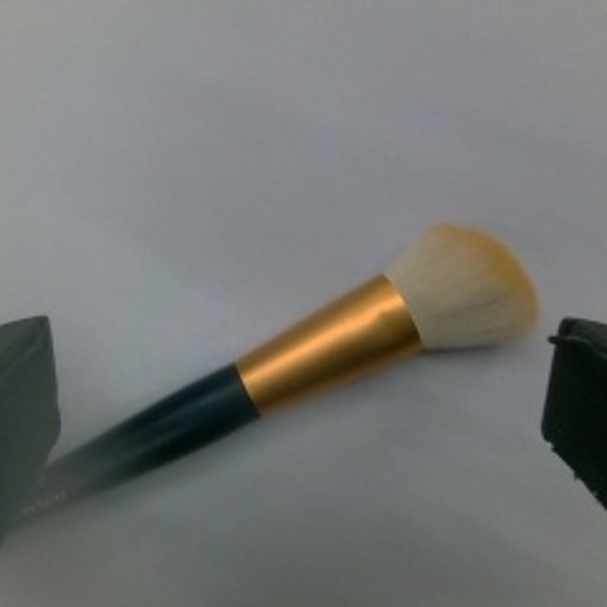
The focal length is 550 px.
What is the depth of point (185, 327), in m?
0.161
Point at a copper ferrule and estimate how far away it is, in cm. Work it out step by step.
Location: (355, 335)
Endpoints: (249, 388), (405, 310)
Span in the image = √((405 − 249)² + (388 − 310)²) = 174 px
Actual span ≈ 4.5 cm
Depth = focal length × actual span ÷ span in the image = 550 × 4.5 ÷ 174 = 14.2 cm
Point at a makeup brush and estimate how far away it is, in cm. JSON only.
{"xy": [448, 299], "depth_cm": 13.7}
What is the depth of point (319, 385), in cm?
14.4
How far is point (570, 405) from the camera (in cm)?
8.8
